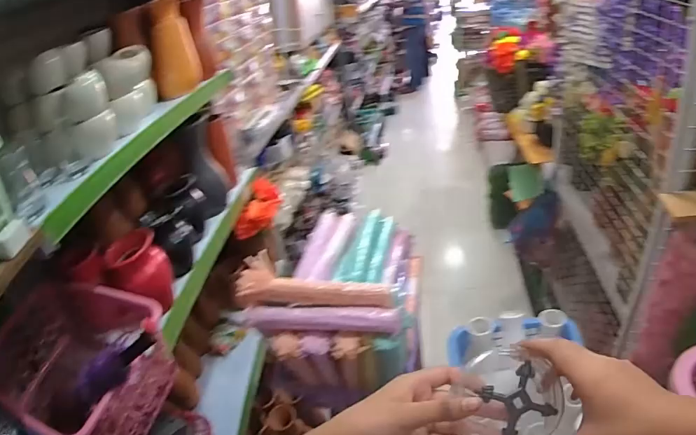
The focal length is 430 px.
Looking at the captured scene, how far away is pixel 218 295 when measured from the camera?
5.045 ft

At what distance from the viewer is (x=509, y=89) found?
82.27 inches

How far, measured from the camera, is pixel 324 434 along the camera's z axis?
302mm

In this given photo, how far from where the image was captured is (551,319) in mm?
865

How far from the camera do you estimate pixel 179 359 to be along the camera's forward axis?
1.089m

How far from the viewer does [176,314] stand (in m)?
0.879

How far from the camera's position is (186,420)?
2.749 feet

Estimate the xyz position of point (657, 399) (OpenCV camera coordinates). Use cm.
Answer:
(20.8, 13.9, 22.7)

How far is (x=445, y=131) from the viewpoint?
4101 mm

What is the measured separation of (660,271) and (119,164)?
1177mm

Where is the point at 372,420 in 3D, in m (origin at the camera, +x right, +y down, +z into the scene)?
(0.011, 0.150, 0.295)

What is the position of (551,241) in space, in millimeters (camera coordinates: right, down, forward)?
(883, 115, 1732)

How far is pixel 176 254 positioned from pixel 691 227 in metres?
1.162

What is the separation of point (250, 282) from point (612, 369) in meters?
0.663

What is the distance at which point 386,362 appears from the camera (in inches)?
31.61
